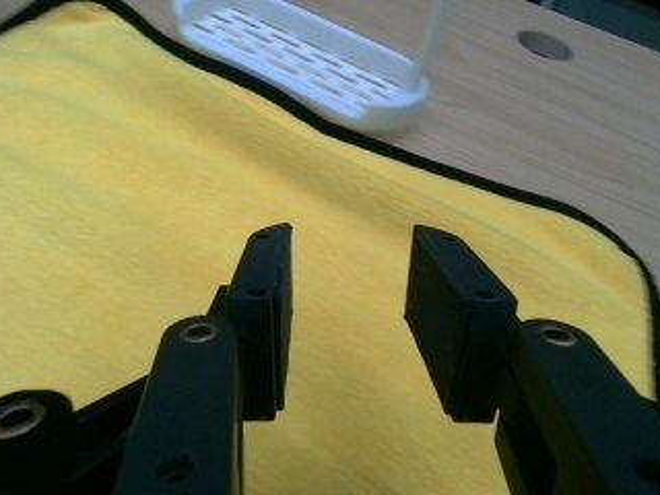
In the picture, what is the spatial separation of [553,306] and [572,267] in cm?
3.0

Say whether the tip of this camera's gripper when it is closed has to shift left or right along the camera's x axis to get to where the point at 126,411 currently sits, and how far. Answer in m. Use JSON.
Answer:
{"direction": "left", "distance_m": 0.035}

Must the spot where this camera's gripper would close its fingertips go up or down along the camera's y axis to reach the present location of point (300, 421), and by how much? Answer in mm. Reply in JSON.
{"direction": "down", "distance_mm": 53}

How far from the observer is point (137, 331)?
0.161 metres

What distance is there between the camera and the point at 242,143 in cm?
23.6

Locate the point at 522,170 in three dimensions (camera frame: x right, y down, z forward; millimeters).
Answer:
(113, -45, 266)

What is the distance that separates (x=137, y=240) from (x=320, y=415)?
104mm

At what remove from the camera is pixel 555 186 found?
0.261 m

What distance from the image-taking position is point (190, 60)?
26.3 centimetres

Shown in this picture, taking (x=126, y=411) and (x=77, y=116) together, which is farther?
(x=77, y=116)

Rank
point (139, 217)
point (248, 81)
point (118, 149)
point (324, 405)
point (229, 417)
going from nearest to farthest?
point (229, 417), point (324, 405), point (139, 217), point (118, 149), point (248, 81)

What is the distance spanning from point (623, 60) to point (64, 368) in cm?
46.9

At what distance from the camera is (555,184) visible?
10.31 inches

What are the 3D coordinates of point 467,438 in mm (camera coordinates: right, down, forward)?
(48, 67, 159)

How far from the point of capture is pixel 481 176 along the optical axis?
0.255 meters

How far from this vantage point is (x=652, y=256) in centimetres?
23.8

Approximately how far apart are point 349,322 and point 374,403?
3.3 cm

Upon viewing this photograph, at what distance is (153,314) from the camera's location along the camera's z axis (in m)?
0.166

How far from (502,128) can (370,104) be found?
0.102 metres

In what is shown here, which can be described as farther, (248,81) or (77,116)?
(248,81)

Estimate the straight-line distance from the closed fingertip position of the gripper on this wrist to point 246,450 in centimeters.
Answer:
7.4

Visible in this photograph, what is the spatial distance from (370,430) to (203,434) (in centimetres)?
11.7

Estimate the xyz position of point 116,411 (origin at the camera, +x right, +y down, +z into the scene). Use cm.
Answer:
(-3.1, 2.4, 6.4)

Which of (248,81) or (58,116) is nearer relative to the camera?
(58,116)

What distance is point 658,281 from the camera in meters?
0.227

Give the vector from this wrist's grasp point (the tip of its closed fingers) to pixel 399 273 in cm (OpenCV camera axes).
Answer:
(2.5, 0.5, 8.8)

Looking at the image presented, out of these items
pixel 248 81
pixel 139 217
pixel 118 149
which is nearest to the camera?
pixel 139 217
